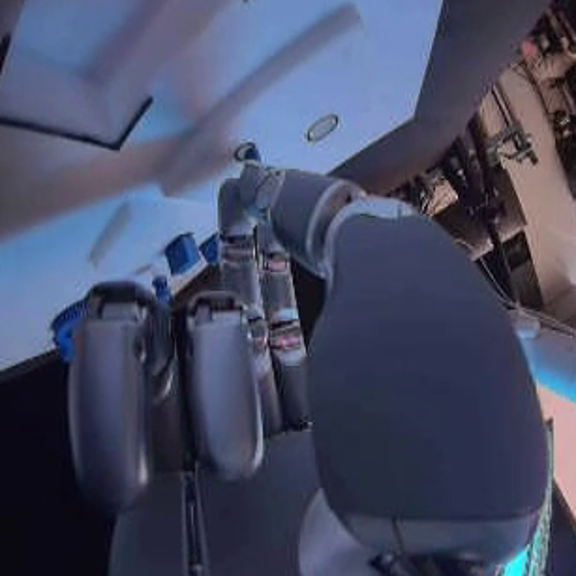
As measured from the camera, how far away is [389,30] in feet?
0.30

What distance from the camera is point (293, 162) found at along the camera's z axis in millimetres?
171

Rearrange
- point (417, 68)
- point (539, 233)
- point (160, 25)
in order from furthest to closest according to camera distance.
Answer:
point (539, 233), point (417, 68), point (160, 25)

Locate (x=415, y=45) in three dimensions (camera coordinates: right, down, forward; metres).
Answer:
(0.071, -0.115, 0.109)

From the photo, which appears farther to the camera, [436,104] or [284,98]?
[436,104]

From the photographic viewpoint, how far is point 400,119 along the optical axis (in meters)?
0.20

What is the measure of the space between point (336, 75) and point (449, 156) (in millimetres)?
565

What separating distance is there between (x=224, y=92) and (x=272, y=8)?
3.4 centimetres

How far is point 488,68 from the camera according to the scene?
16.3 cm

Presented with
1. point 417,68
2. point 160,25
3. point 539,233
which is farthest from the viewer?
point 539,233

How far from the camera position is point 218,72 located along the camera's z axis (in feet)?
0.26

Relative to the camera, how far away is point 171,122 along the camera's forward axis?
3.51 inches

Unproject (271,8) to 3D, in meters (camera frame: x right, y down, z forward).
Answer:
(-0.008, -0.072, 0.063)

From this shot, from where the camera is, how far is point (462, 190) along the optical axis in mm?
502

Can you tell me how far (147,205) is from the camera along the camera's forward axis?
12.6cm

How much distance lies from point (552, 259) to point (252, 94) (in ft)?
11.03

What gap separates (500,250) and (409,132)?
0.43 m

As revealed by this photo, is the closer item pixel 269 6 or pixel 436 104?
pixel 269 6

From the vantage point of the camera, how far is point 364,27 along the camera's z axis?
86 mm

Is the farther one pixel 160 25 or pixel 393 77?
pixel 393 77

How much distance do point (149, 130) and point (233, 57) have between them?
1.57 inches

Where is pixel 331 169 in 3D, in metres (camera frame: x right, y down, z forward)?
(0.041, -0.094, 0.236)

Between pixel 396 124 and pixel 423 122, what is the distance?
2.44 inches
